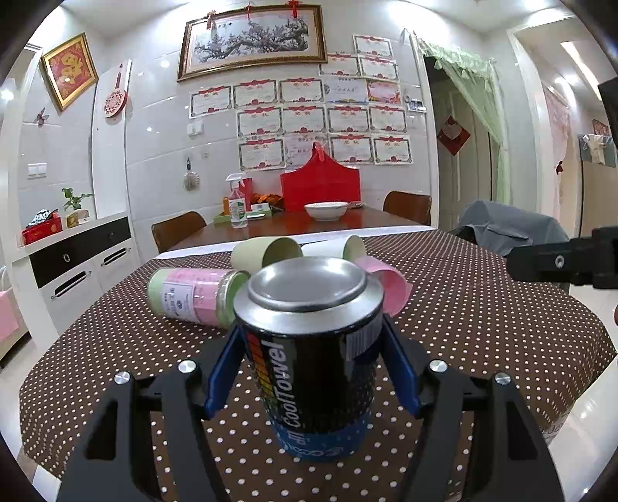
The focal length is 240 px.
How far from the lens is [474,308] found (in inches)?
9.70

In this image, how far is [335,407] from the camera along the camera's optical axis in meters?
0.088

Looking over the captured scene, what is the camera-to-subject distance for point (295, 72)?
116.1cm

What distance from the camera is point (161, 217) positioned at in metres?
1.340

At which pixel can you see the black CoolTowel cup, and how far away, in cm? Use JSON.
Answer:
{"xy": [309, 348], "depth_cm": 7.6}

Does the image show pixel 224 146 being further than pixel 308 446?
Yes

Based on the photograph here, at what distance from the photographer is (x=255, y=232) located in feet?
2.575

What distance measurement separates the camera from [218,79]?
1111 millimetres

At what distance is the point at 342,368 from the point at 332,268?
4.4cm

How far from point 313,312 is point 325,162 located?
120.5 centimetres

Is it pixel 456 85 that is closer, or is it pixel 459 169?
pixel 456 85

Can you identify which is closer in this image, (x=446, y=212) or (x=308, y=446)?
(x=308, y=446)

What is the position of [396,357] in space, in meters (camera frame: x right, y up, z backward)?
(0.033, -0.039, -0.083)

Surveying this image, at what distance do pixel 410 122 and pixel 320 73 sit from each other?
2.263 feet

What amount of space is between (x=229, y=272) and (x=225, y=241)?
0.492 meters

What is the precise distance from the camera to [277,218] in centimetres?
105.4

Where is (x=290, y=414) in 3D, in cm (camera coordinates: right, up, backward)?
(-0.9, -7.1, -9.1)

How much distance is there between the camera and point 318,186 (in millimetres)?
1212
